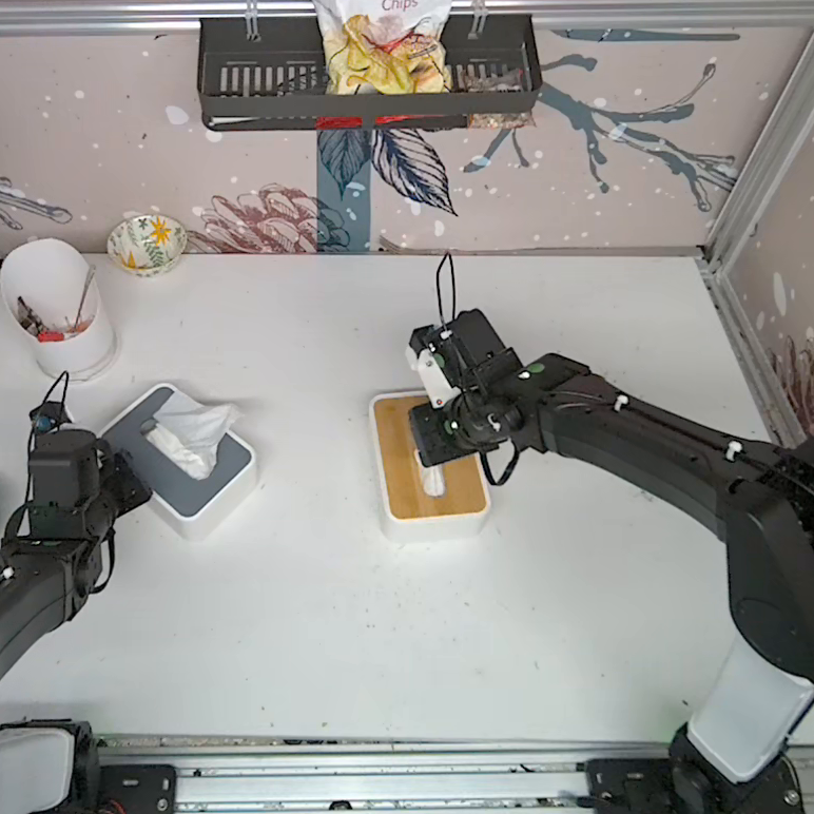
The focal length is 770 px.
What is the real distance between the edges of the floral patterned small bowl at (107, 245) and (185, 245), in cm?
12.1
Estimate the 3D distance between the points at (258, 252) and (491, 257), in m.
0.379
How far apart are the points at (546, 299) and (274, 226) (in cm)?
44.1
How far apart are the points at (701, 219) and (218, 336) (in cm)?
79.7
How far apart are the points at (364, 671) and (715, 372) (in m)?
0.651
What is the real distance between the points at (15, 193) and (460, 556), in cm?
83.7
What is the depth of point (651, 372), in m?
1.086
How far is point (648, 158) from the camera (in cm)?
117.0
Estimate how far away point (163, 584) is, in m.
0.915
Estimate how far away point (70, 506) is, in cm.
69.8
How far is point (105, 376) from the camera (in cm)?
107.9
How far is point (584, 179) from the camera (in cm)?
119.7
